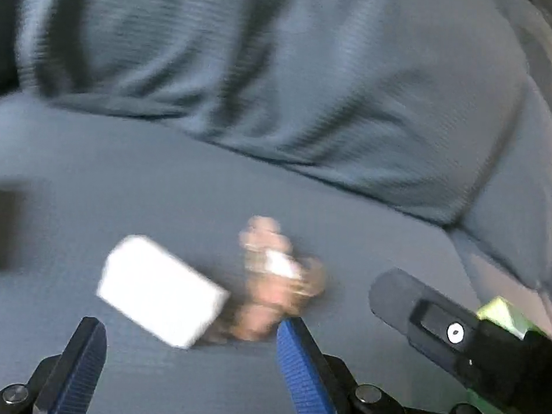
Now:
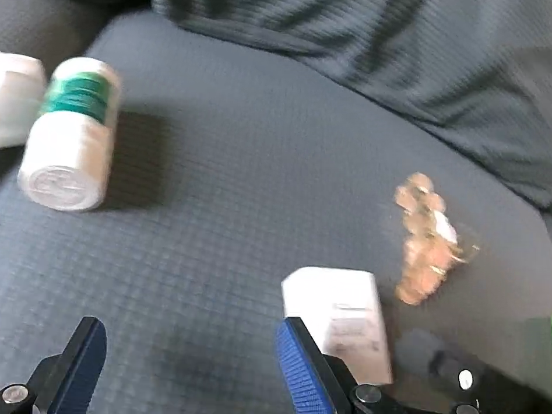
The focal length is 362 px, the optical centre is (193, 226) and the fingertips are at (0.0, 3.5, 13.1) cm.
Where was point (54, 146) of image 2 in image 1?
out of view
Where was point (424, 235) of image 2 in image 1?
[259, 275]
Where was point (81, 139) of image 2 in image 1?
out of view
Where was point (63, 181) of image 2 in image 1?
out of view
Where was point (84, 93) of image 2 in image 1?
out of view
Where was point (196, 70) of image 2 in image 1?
[55, 146]
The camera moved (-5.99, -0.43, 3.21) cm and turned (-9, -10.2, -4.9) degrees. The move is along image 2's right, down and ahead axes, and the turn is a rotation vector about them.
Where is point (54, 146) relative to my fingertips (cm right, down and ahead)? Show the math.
Match in image 1: out of view, so can't triangulate
Depth by eye ~ 15.3 cm
Right of the camera ~ -6.3 cm
Down from the camera ~ -3.6 cm
From the fingertips = (right, down, depth) - fingertips = (-6.3, -3.6, 15.3) - (0.0, 3.5, 13.1) = (-6.3, -7.1, 2.2) cm
Between the fingers? no
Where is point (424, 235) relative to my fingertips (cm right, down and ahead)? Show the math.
Match in image 1: (259, 275)
Lens distortion: too large to triangulate
Depth by eye ~ 18.9 cm
Right of the camera ~ 14.2 cm
Down from the camera ~ 0.6 cm
From the fingertips = (right, down, depth) - fingertips = (14.2, 0.6, 18.9) - (0.0, 3.5, 13.1) = (14.2, -2.9, 5.8) cm
Between the fingers? no
